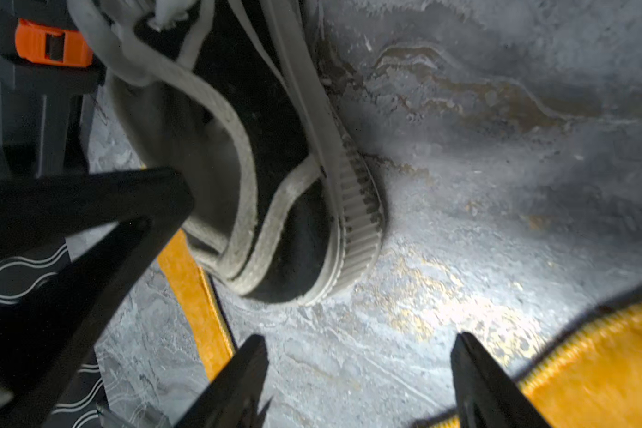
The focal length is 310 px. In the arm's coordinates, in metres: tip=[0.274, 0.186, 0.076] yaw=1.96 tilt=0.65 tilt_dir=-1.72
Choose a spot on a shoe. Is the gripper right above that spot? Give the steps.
Shoe: pixel (276, 186)
Going straight down, the gripper lands at: (441, 269)
Offset right in the picture ≈ -0.053 m
Offset up in the picture ≈ 0.040 m
Picture right, in the arm's axes = (cos(yaw), sin(yaw)) = (cos(1.96), sin(1.96)) = (-0.379, 0.925)
Picture up, in the arm's axes = (-sin(yaw), cos(yaw)) = (-0.925, -0.379)
Move = offset right · picture right + offset up · picture up = -0.053 · (-0.379, 0.925) + 0.040 · (-0.925, -0.379) = (-0.017, -0.064) m
Target = tip + move = (0.274, 0.186) + (-0.017, -0.064) = (0.257, 0.122) m
Distance to move = √((-0.017)² + (-0.064)²) = 0.066 m
Lined up (within 0.02 m)? 0.066 ≥ 0.02, so no
